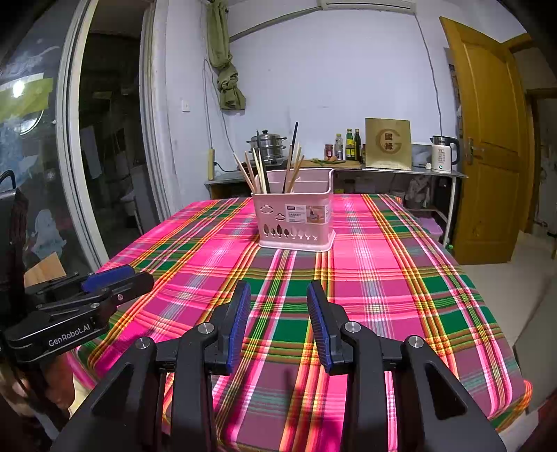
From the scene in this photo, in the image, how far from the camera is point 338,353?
0.066 meters

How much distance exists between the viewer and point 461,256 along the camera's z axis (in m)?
1.177

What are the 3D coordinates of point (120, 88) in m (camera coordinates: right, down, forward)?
(-1.791, -1.656, 1.515)

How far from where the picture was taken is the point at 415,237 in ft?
1.241

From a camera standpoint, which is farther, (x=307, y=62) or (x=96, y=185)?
(x=96, y=185)

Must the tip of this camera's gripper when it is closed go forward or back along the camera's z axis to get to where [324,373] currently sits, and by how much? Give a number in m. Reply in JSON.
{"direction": "forward", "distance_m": 0.042}

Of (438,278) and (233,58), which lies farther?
(233,58)

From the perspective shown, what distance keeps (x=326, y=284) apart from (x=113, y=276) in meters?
0.268

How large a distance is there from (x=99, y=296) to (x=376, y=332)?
263 millimetres

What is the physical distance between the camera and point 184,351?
6.2 centimetres

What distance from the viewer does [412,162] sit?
1.235 m

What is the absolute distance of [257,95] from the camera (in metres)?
1.558

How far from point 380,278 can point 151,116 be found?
4.841 feet

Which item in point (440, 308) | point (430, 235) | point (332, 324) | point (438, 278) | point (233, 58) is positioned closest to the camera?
point (332, 324)

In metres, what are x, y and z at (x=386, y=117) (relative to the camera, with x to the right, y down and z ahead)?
(0.854, -0.903, 1.333)

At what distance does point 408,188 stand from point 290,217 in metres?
1.436

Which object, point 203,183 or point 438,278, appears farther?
point 203,183

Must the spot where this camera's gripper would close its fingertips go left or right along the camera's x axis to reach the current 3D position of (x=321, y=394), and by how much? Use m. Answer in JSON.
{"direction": "right", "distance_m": 0.039}

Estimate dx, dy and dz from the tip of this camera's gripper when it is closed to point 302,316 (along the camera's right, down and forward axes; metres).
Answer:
(0.030, 0.065, 0.119)

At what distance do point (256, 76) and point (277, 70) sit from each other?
0.627ft

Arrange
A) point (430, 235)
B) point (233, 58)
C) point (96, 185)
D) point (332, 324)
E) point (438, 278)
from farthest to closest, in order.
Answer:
point (96, 185) → point (233, 58) → point (430, 235) → point (438, 278) → point (332, 324)

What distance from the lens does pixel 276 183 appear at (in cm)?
41.3

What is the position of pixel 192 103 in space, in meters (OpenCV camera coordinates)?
(-0.602, -0.921, 1.232)

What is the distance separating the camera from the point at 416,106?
1198 mm

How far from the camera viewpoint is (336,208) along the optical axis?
0.602 meters

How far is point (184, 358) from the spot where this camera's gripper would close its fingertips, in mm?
78

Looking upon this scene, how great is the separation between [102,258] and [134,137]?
218.3cm
